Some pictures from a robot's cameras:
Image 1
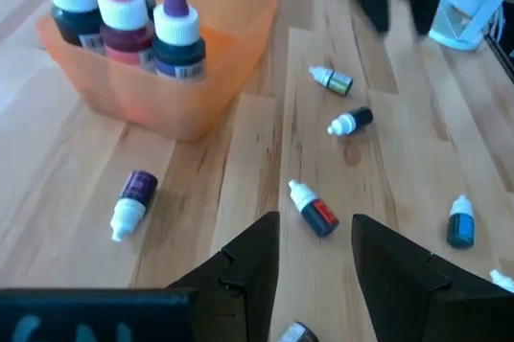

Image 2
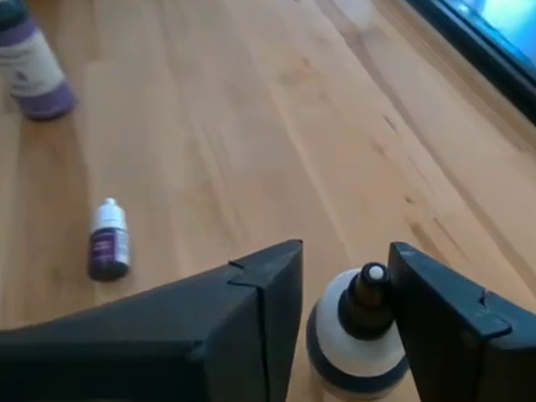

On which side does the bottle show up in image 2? Left.
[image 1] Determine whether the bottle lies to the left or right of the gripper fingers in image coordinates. Left.
